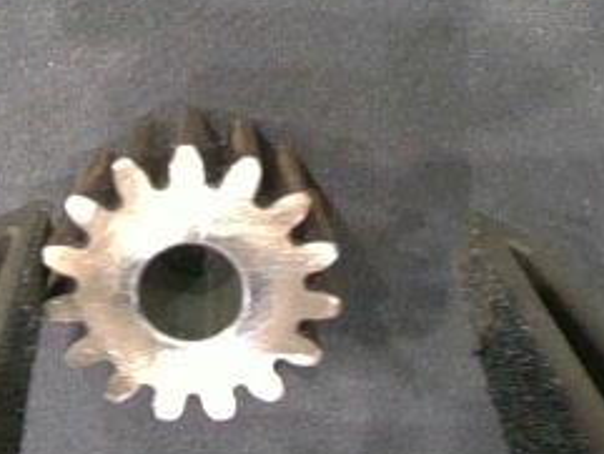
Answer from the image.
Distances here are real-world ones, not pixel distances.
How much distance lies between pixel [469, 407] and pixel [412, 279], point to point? 2.8 centimeters
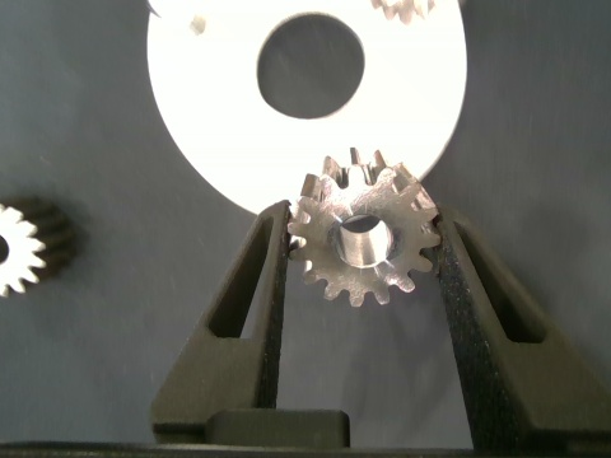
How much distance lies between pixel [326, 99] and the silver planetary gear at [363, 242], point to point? 9.3 centimeters
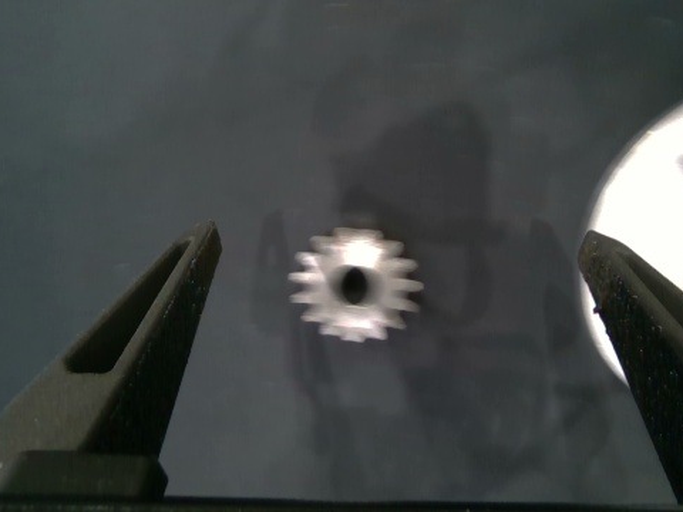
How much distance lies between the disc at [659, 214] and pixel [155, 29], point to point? 20.0 centimeters
